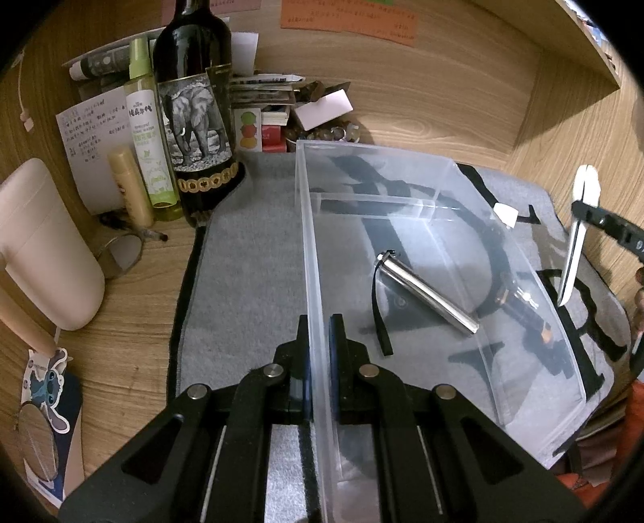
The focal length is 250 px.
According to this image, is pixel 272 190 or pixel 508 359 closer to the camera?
pixel 508 359

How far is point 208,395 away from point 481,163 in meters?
0.608

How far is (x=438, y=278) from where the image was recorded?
0.213 m

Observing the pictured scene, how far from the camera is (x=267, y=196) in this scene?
0.252 m

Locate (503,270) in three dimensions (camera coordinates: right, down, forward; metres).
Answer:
(0.147, 0.008, 0.161)

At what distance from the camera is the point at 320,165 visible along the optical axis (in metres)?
0.217

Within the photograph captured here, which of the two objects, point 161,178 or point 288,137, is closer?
point 161,178

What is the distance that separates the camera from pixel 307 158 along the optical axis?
209 millimetres

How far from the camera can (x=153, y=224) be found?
24.3 cm

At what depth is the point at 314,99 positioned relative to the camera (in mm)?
252

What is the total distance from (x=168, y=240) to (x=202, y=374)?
157mm

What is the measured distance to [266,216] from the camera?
0.777ft

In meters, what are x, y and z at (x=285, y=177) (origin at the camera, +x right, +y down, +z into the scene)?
(-0.042, -0.096, 0.272)

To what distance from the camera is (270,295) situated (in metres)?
0.186

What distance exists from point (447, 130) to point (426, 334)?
0.405 m

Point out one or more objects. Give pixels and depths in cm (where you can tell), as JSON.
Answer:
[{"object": "yellow tube", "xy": [131, 187], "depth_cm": 19.9}, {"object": "green spray bottle", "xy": [149, 133], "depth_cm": 17.2}, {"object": "cream mug", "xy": [44, 246]}, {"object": "mat", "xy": [250, 258], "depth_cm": 20.7}, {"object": "clear plastic bin", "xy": [520, 259]}, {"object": "silver metal cylinder", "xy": [429, 296], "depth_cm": 18.3}]

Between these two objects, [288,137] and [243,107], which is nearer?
[243,107]

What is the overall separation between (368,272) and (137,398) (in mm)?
217
